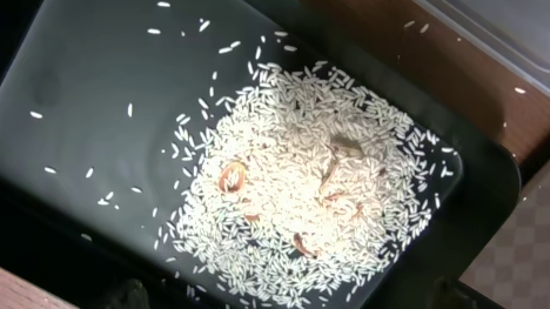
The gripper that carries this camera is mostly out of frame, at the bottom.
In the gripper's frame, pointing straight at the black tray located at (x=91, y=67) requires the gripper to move up.
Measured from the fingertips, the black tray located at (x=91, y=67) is 17.4 centimetres away.
